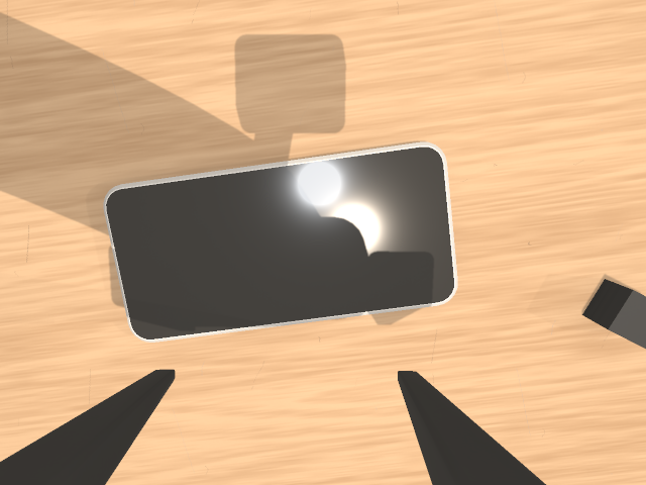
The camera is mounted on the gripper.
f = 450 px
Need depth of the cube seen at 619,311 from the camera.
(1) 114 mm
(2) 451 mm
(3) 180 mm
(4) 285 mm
(3)
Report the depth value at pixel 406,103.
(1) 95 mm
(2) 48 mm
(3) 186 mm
(3)
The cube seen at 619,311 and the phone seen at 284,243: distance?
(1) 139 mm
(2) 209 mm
(1)
